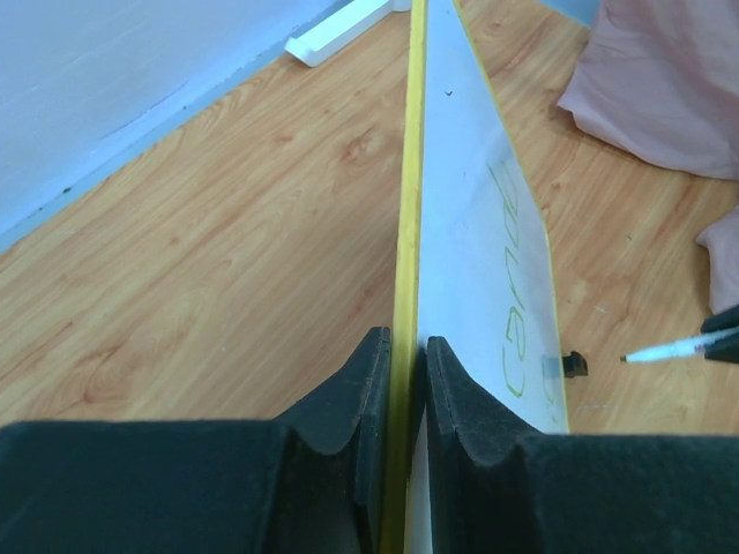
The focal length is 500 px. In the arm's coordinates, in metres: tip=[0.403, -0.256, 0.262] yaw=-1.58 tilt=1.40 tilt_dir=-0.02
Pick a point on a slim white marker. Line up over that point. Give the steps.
Slim white marker: at (692, 345)
Where the gripper would land: (408, 343)
Error right in the picture: about 0.168 m
Error up in the picture: about 0.054 m
Picture right, in the arm's axes = (cos(yaw), sin(yaw)) = (cos(-1.58), sin(-1.58)) = (-0.009, -1.000)
Picture up, in the arm's axes = (-sin(yaw), cos(yaw)) = (1.000, -0.009)
Move = error right * picture right + error up * picture up = 0.168 * (-0.009, -1.000) + 0.054 * (1.000, -0.009) = (0.052, -0.168) m
Goal = tip + move = (0.403, -0.256) + (0.052, -0.168) = (0.455, -0.424) m
Length of the move = sqrt(0.052^2 + (-0.168)^2) = 0.176 m
Lined up to begin with (within 0.02 m)? 0.176 >= 0.02, so no
